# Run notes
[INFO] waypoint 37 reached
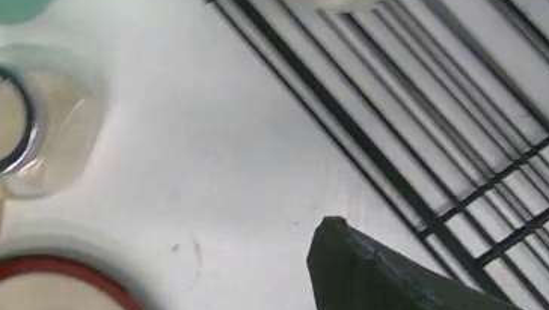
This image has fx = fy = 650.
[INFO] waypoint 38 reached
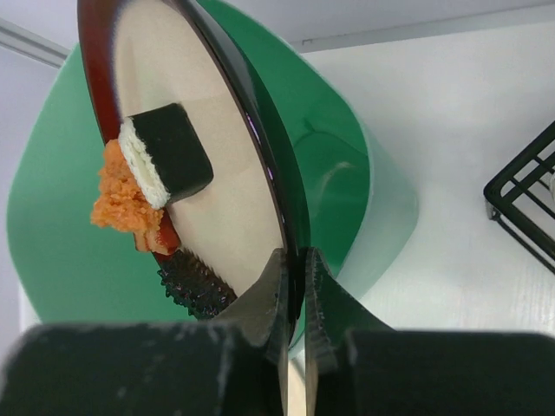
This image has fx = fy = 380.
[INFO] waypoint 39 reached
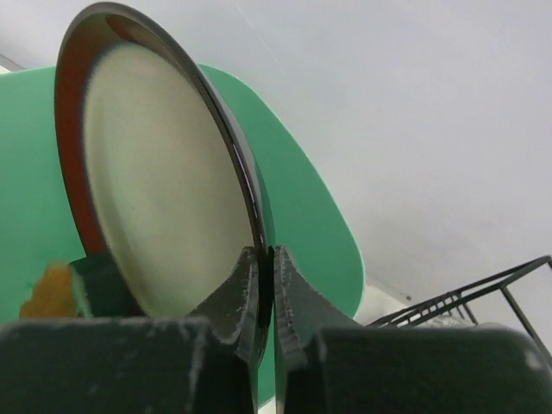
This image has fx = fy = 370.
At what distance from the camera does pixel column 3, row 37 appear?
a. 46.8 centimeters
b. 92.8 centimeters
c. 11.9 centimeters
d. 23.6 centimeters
a. 46.8 centimeters
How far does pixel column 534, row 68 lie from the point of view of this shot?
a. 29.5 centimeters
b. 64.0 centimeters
a. 29.5 centimeters
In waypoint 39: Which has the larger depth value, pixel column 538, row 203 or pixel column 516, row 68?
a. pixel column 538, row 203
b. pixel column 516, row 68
a. pixel column 538, row 203
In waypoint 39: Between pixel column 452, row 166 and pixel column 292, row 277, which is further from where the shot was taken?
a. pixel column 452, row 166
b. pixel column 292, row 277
a. pixel column 452, row 166
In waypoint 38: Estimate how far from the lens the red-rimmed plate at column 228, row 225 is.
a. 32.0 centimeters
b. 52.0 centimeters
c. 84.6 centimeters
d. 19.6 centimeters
d. 19.6 centimeters
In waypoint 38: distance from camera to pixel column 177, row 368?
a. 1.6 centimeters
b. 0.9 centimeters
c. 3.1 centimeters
c. 3.1 centimeters
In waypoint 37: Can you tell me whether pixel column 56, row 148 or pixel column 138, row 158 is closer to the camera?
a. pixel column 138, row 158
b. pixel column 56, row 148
b. pixel column 56, row 148
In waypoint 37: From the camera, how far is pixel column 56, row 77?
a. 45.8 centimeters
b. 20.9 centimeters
a. 45.8 centimeters
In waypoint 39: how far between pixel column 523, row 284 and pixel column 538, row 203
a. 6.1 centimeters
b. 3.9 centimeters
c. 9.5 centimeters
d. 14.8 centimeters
d. 14.8 centimeters
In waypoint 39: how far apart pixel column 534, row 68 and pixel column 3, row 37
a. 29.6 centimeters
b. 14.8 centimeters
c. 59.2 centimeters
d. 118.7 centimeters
c. 59.2 centimeters
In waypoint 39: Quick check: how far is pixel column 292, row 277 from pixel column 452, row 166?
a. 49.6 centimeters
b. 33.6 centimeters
b. 33.6 centimeters
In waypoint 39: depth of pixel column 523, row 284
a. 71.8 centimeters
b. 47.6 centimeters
b. 47.6 centimeters
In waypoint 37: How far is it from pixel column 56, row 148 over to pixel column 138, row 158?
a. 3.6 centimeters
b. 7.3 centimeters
b. 7.3 centimeters
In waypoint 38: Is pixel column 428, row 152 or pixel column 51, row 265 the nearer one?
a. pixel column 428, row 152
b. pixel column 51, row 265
b. pixel column 51, row 265
